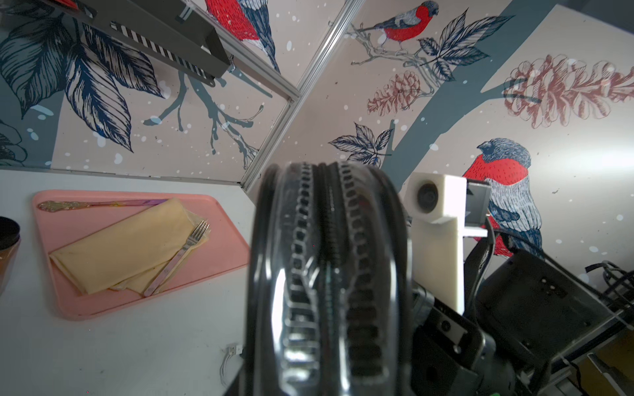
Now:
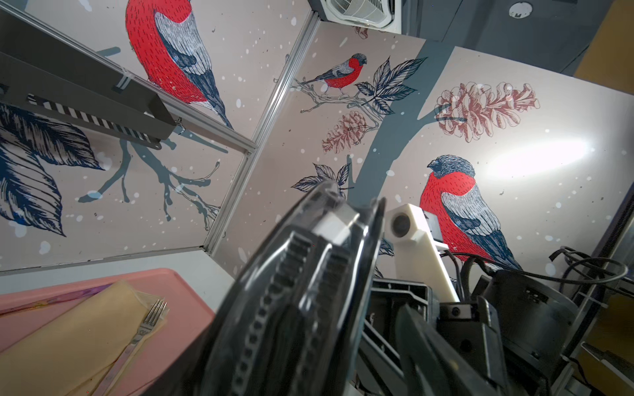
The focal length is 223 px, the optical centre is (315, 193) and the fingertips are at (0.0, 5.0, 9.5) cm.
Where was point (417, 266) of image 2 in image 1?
[431, 253]
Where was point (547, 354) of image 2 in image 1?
[542, 346]
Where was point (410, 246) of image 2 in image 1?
[432, 228]
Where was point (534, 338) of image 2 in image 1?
[532, 328]
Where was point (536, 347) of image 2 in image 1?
[530, 337]
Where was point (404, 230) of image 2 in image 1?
[429, 204]
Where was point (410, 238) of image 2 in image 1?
[434, 221]
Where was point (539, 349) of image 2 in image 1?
[534, 339]
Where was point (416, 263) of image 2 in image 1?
[431, 249]
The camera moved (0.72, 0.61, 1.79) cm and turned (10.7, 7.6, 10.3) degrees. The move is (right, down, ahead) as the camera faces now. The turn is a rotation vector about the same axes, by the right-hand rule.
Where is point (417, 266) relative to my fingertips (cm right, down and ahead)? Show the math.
Match in image 1: (431, 253)
Lens distortion: small
Without the rotation = (431, 253) rotated by (-10.7, -7.6, -10.3) degrees = (414, 275)
Parallax in y = 275 - 266 = 9 px, too small to triangulate
Depth ≈ 19.5 cm
Right of the camera ≈ 8.9 cm
Down from the camera ≈ 6.0 cm
Offset = (right, down, depth) - fingertips = (8.9, 6.0, 19.5) - (0.0, 5.0, 9.5) = (8.9, 1.0, 10.0) cm
Between the fingers? no
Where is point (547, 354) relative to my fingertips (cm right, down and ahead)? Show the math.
Match in image 1: (542, 346)
Lens distortion: small, but non-square pixels can throw off triangulation
Depth ≈ 16.9 cm
Right of the camera ≈ 17.6 cm
Down from the camera ≈ 11.5 cm
Offset = (right, down, depth) - fingertips = (17.6, 11.5, 16.9) - (0.0, 5.0, 9.5) = (17.6, 6.5, 7.4) cm
Between the fingers? no
